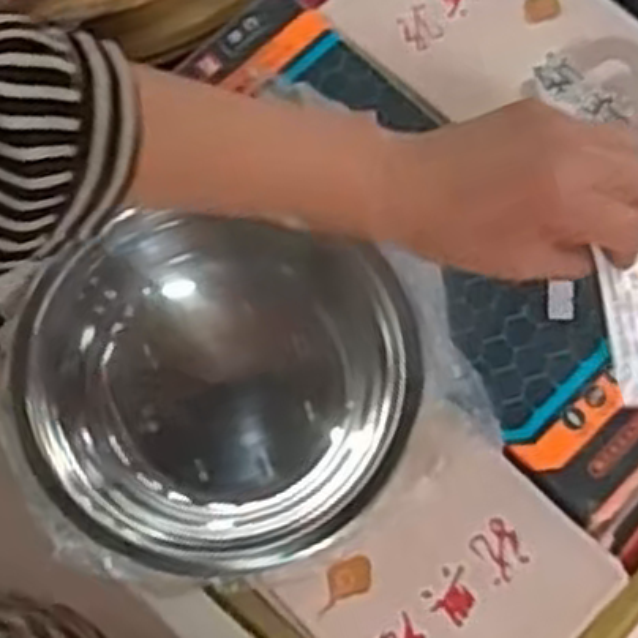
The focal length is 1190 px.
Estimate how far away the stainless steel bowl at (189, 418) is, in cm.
57.4
